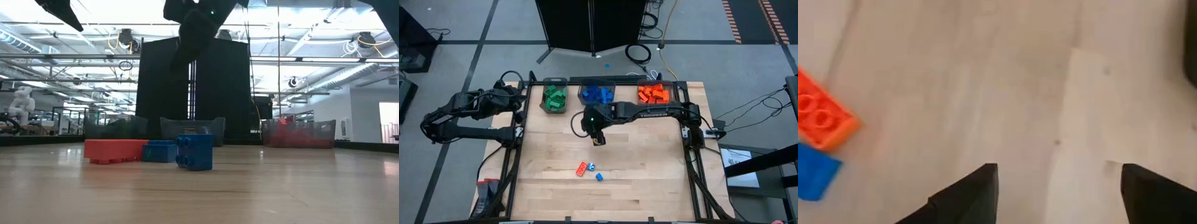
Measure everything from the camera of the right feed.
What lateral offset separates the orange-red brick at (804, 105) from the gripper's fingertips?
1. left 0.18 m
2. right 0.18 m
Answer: 1
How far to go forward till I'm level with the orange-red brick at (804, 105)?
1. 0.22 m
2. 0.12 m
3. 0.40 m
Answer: 2
